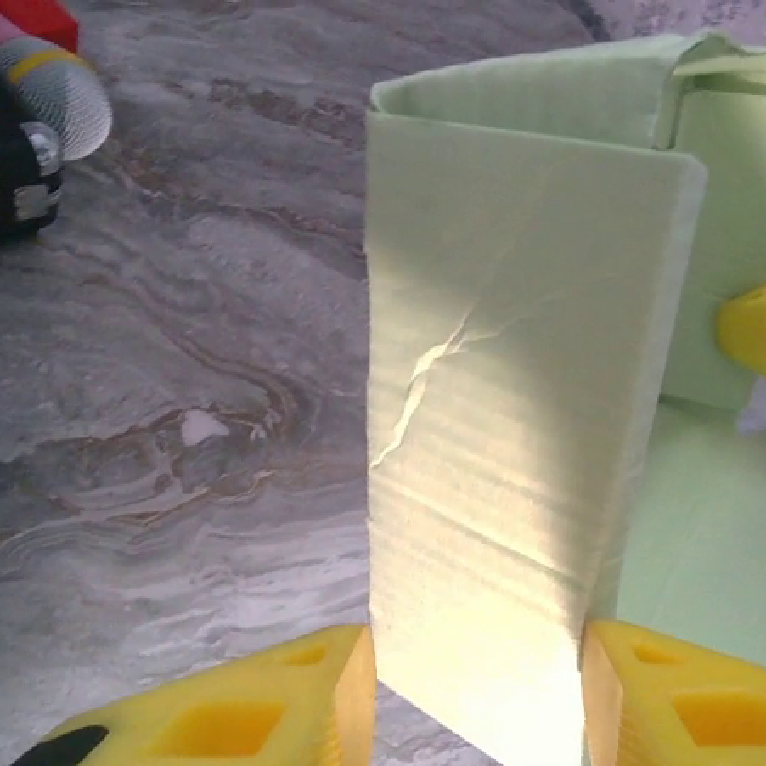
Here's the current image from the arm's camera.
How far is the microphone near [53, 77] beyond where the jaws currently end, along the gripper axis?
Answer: 10.9 in
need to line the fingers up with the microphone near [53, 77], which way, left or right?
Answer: left
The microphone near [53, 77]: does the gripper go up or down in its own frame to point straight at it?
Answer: up
